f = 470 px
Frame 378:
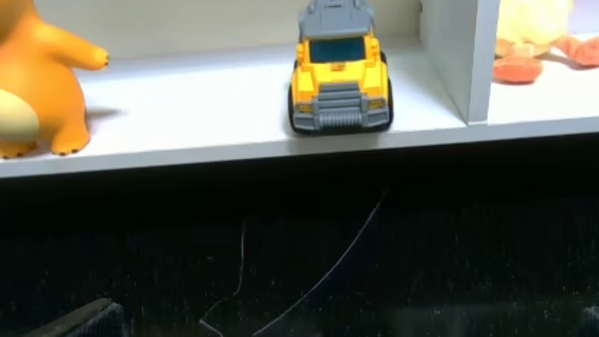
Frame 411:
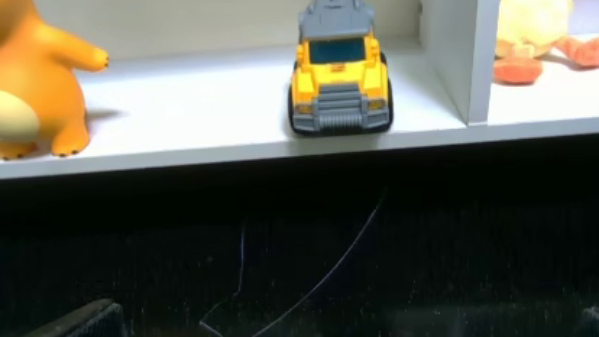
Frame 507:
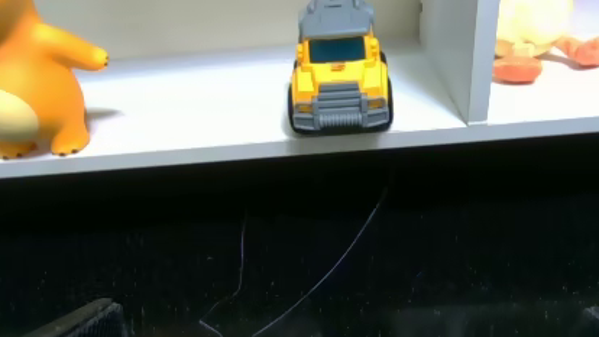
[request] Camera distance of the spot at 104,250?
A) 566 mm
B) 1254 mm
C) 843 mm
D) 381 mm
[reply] D) 381 mm
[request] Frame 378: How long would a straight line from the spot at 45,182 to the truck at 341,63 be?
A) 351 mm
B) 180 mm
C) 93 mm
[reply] A) 351 mm
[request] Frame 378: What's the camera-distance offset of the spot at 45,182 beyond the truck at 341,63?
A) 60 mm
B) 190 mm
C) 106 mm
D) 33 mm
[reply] B) 190 mm
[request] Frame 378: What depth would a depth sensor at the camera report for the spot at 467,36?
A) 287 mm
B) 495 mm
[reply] A) 287 mm
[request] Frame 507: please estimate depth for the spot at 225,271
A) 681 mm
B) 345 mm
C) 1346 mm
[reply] B) 345 mm
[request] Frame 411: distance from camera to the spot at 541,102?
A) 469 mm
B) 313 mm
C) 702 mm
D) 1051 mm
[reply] B) 313 mm
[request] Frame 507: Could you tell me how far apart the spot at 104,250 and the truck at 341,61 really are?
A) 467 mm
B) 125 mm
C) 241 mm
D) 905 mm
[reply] C) 241 mm
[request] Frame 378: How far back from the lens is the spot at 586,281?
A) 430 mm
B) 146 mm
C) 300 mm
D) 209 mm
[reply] C) 300 mm
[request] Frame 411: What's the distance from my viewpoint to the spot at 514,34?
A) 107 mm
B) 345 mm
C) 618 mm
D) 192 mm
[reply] B) 345 mm
